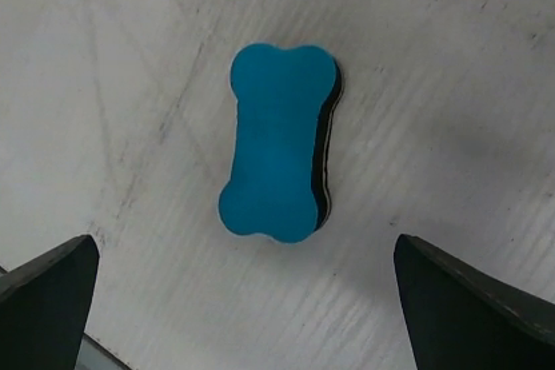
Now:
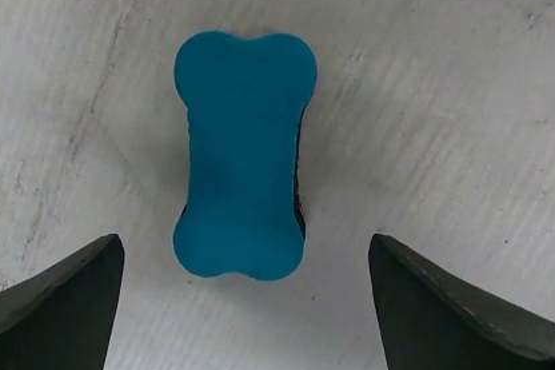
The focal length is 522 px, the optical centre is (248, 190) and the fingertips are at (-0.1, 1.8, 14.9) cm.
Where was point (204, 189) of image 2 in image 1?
[244, 165]
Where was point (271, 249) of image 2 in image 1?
[292, 216]
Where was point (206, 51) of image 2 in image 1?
[253, 57]
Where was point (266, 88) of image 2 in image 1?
[294, 87]
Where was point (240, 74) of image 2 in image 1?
[276, 75]
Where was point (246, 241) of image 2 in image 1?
[272, 207]
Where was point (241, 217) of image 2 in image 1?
[270, 187]
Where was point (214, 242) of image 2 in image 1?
[248, 208]
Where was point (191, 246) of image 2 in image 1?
[231, 210]
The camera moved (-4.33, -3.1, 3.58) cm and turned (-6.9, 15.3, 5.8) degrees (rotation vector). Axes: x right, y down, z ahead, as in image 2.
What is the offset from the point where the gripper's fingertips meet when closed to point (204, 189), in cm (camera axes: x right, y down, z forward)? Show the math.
Match in image 1: (244, 165)
Lens distortion: small
Without the rotation = (244, 165) rotated by (6.9, -15.3, -5.8) degrees = (94, 107)
Disparity in x = 94 - 204 = -110 px
Pixels from centre = 94 - 248 = -154 px
Depth = (focal length · move right - pixels from centre · move ahead) / disparity = (522 · (-4.33) - (-154) · 3.58) / (-110) = (-2260.26 - (-551.32)) / (-110) = -1708.94 / (-110) = 15.5 cm
Right of the camera = (x - centre x) · depth / focal length = (204 - 248) · 15.5 / 522 = -1.3 cm
Down from the camera = (y - centre y) · depth / focal length = (189 - 190) · 15.5 / 522 = 0.0 cm
Offset = (right, down, depth) - fingertips = (-1.3, 0.0, 15.5) - (-0.1, 1.8, 14.9) = (-1.2, -1.8, 0.6) cm
Is that point where the fingertips would close? no
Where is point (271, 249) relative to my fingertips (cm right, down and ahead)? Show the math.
Match in image 1: (292, 216)
Lens distortion: small
Without the rotation = (292, 216) rotated by (6.9, -15.3, -5.8) degrees = (151, 155)
Disparity in x = 151 - 271 = -120 px
Pixels from centre = 151 - 248 = -97 px
Depth = (focal length · move right - pixels from centre · move ahead) / disparity = (522 · (-4.33) - (-97) · 3.58) / (-120) = (-2260.26 - (-347.26)) / (-120) = -1913 / (-120) = 15.9 cm
Right of the camera = (x - centre x) · depth / focal length = (271 - 248) · 15.9 / 522 = 0.7 cm
Down from the camera = (y - centre y) · depth / focal length = (249 - 190) · 15.9 / 522 = 1.8 cm
Offset = (right, down, depth) - fingertips = (0.7, 1.8, 15.9) - (-0.1, 1.8, 14.9) = (0.8, 0.0, 1.0) cm
Is that point where the fingertips would close? maybe
